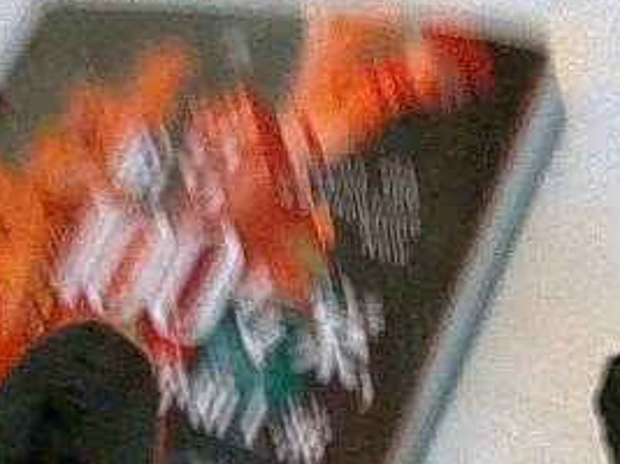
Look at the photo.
Give me the range from the camera to the point at 447,363.
0.17 m

Tell me how far into the scene the cover located at 238,254 sits, measured from the camera.
0.19 m

The point at 107,237 is how far from the camera?
0.21 m

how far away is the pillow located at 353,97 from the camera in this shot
I can't answer that: there isn't a pillow in the photo.

